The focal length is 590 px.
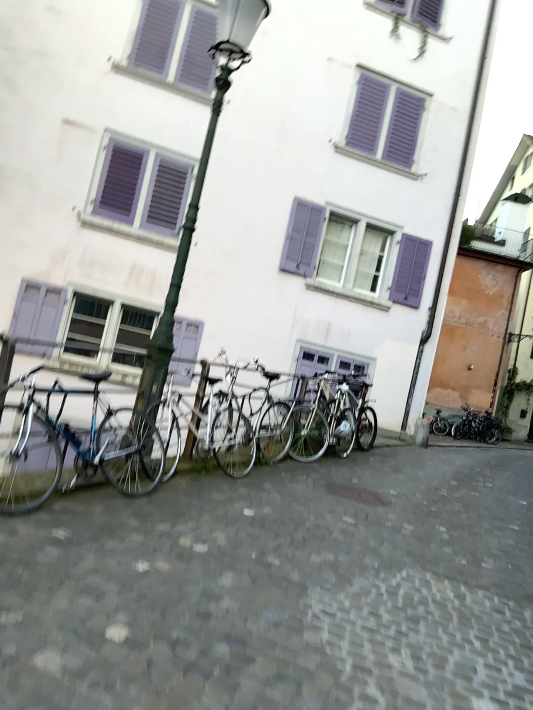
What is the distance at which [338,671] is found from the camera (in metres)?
2.41

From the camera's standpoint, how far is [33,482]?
12.2 feet

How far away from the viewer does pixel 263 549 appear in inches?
142

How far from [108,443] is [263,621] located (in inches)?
73.6

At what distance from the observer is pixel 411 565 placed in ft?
12.8

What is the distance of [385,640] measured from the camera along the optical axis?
2752mm

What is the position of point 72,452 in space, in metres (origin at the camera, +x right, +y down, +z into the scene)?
(-1.27, 0.69, 3.91)

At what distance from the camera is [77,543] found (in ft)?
10.1

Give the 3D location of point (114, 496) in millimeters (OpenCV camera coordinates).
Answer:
(-1022, 1006, 4000)

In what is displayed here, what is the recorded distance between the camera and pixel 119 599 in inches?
102

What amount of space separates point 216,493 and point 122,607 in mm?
2106

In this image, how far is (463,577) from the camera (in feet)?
12.9

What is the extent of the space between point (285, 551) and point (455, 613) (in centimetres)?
102

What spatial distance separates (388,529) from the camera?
4.62 metres

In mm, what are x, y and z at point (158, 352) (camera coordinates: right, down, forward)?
(-878, 40, 4855)
